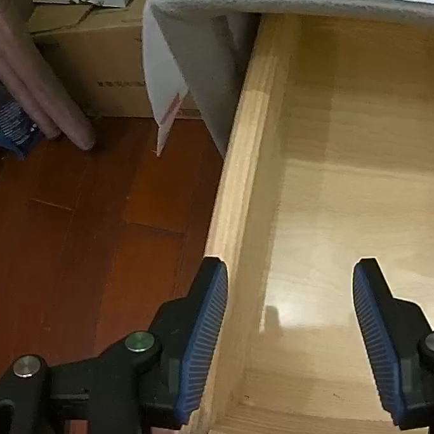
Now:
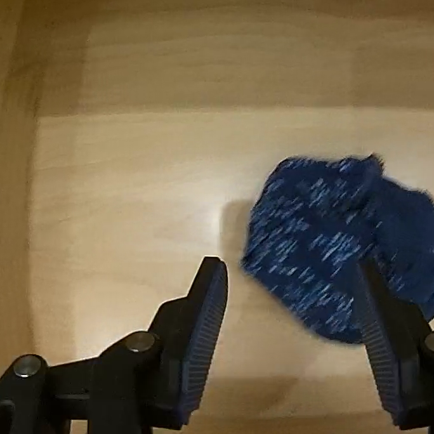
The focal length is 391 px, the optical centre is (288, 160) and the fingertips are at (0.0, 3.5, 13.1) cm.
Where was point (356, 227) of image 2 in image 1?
out of view
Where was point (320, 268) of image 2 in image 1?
out of view
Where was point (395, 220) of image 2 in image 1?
out of view
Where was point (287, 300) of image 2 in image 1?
out of view
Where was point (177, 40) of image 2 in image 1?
[407, 119]
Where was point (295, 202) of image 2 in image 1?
out of view
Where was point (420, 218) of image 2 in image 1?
out of view
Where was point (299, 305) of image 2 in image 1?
out of view
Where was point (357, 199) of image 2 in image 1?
out of view
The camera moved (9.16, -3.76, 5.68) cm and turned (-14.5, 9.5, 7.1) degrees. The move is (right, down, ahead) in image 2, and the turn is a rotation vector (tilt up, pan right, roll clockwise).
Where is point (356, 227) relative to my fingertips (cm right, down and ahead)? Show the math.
In image 1: out of view, so can't triangulate
Depth by eye: about 15.6 cm
Right of the camera = (x - centre x) * depth / focal length = (356 - 288) * 15.6 / 391 = 2.7 cm
Down from the camera = (y - centre y) * depth / focal length = (227 - 160) * 15.6 / 391 = 2.7 cm
Offset = (right, down, depth) - fingertips = (2.7, 2.7, 15.6) - (0.0, 3.5, 13.1) = (2.7, -0.8, 2.5) cm
Is that point where the fingertips would close? no
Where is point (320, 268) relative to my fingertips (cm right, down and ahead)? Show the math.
In image 1: out of view, so can't triangulate
Depth by eye: about 15.0 cm
Right of the camera = (x - centre x) * depth / focal length = (320 - 288) * 15.0 / 391 = 1.2 cm
Down from the camera = (y - centre y) * depth / focal length = (268 - 160) * 15.0 / 391 = 4.1 cm
Offset = (right, down, depth) - fingertips = (1.2, 4.1, 15.0) - (0.0, 3.5, 13.1) = (1.2, 0.6, 1.9) cm
Is that point where the fingertips would close? no
